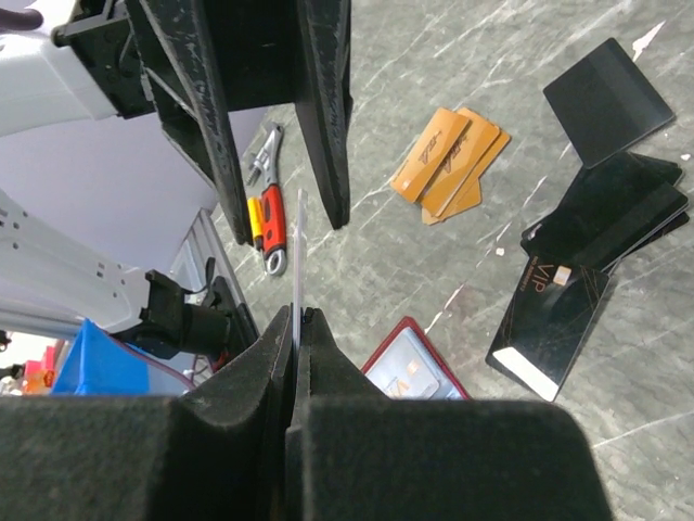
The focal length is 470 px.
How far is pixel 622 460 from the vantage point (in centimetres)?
26.0

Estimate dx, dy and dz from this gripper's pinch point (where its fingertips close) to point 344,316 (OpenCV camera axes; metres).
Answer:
(0.011, 0.037, 0.315)

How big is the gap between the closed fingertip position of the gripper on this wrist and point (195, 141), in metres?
0.08

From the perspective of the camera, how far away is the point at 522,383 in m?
0.31

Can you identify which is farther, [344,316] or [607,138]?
[344,316]

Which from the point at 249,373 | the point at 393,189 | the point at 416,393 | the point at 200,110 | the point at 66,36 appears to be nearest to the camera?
the point at 249,373

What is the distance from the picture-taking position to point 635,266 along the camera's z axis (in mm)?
283

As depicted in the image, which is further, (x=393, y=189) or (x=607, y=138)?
(x=393, y=189)

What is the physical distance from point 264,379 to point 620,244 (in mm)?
271

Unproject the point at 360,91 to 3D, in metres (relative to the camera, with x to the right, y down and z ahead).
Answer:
(0.015, -0.198, 0.553)

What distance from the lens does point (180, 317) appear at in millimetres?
555

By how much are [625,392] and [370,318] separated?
0.21m

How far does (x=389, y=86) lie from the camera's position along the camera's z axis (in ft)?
1.68

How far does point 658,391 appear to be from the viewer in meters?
0.26

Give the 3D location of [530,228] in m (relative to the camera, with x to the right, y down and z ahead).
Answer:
(0.128, -0.022, 0.337)

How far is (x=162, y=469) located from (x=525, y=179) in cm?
36.0

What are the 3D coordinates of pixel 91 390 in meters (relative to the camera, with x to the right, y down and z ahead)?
(-0.393, 0.199, 0.698)

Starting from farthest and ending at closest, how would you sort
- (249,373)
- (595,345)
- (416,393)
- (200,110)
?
(416,393)
(595,345)
(200,110)
(249,373)

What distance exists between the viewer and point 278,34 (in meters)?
0.17

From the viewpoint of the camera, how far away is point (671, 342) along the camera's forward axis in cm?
25.9

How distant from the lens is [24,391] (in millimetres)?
890

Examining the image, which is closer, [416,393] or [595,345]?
[595,345]

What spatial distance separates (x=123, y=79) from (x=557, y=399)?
317 mm

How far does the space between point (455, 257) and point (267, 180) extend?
1.146 feet

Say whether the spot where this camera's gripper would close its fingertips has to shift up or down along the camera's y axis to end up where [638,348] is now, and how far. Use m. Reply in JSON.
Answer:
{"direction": "down", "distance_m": 0.031}

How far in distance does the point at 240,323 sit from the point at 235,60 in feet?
1.54

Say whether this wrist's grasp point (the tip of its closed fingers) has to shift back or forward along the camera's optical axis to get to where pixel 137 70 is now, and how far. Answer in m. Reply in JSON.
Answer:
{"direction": "forward", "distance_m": 0.102}
